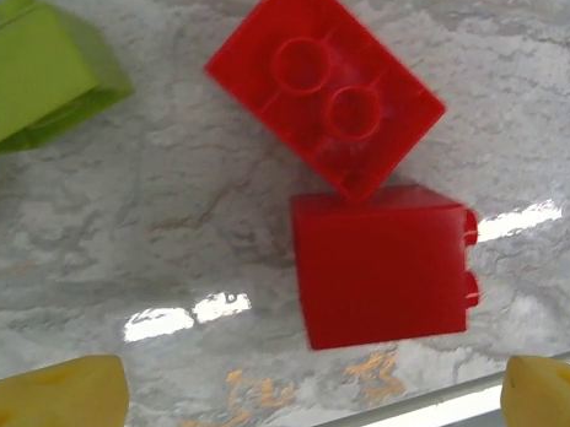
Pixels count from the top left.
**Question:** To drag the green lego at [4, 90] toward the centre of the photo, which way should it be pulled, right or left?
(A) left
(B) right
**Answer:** B

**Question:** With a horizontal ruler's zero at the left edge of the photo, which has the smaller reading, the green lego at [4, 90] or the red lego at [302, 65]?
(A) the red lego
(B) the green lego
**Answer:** B

